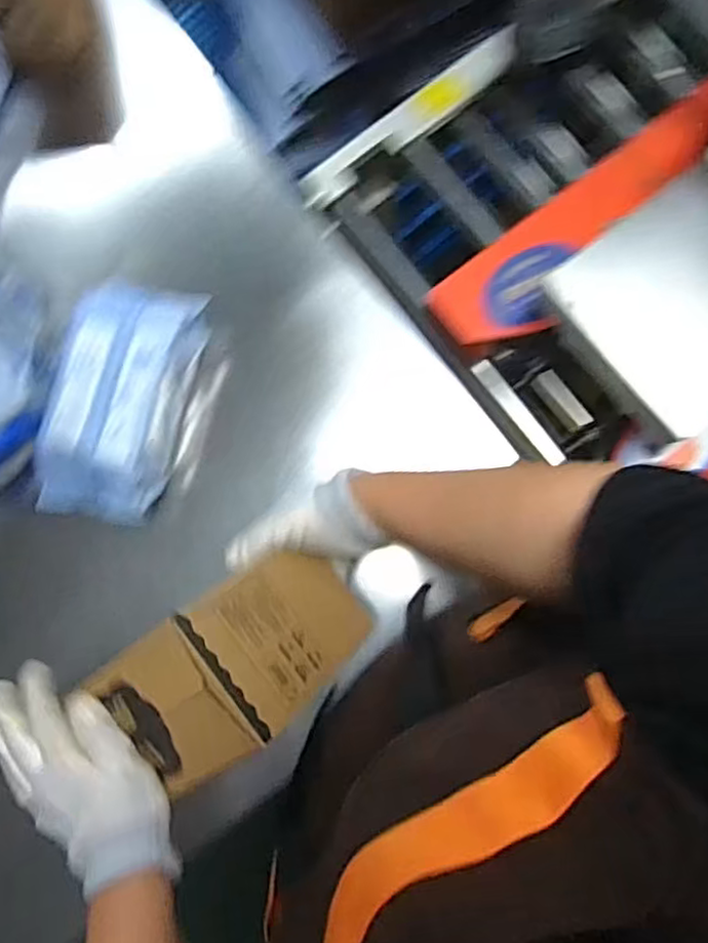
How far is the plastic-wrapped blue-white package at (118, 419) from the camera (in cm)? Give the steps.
Edge pixels: (164, 293), (100, 520)
Physical span ~ 23.4 cm
Span in the image = sqrt((164 - 100)**2 + (520 - 293)**2) = 236 px
Focal length ~ 700 px
Depth = focal length * physical span / span in the image = 700 * 23.4 / 236 = 69.4 cm
